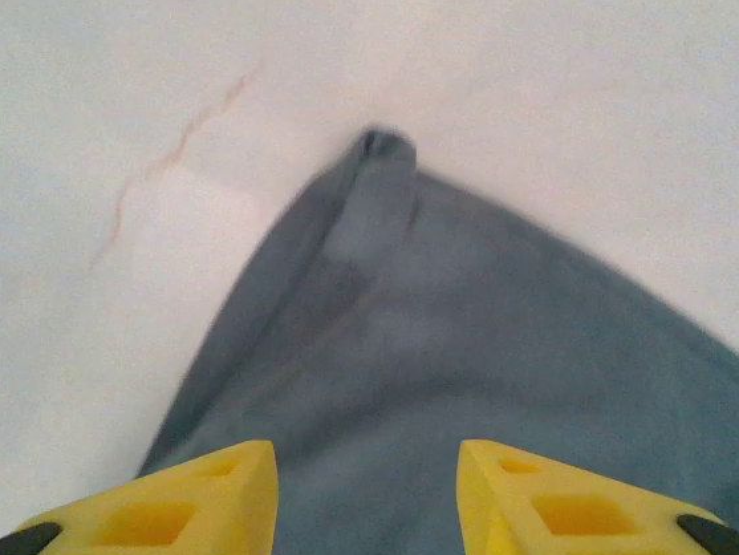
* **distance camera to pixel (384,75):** 21.3 centimetres
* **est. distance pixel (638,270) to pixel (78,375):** 22.8 centimetres
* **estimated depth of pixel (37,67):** 19.2 centimetres
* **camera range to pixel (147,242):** 19.5 centimetres
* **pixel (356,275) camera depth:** 20.5 centimetres
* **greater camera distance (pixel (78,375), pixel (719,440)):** Pixel (719,440)
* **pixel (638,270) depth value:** 22.5 centimetres
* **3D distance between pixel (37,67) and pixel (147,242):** 7.9 centimetres
